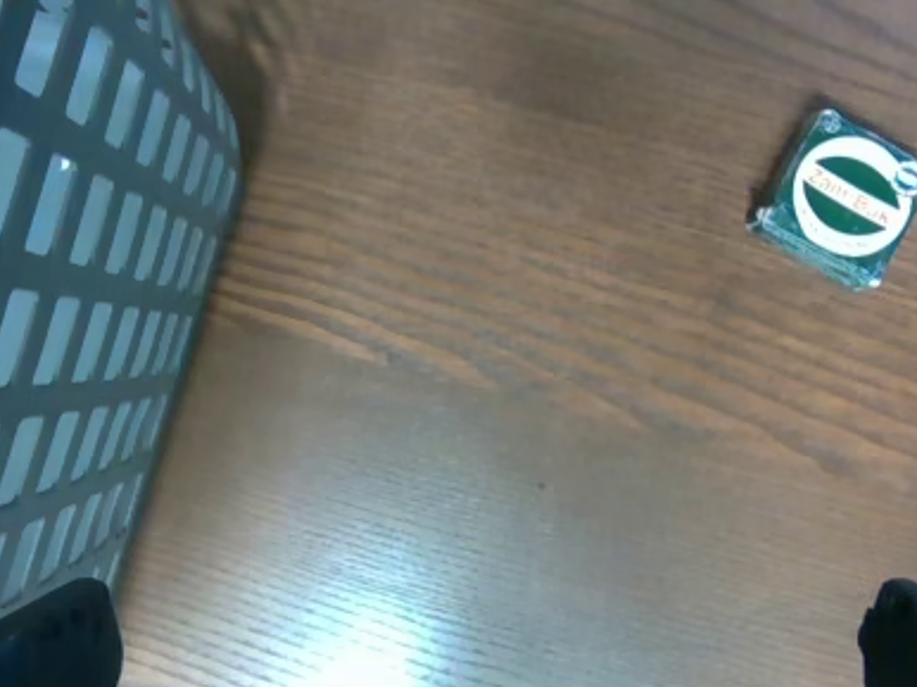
the green-and-white round label at pixel (x=854, y=184) camera distance (centimeters) = 35.8
the green-and-white round label at pixel (x=854, y=184) grasp width (centimeters) = 5.6
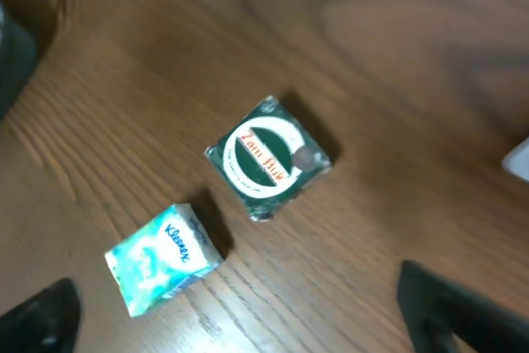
the white-and-green Kleenex tissue pack at pixel (x=164, y=257) camera distance (centimeters) = 22.5
the white-and-green Kleenex tissue pack at pixel (x=164, y=257) grasp width (centimeters) = 5.1
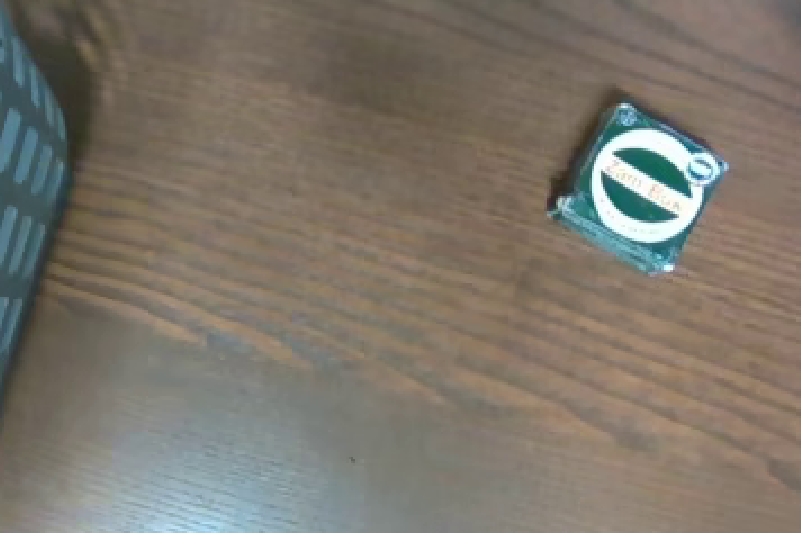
the green-and-white round label at pixel (x=649, y=174) camera distance (centimeters) = 35.7
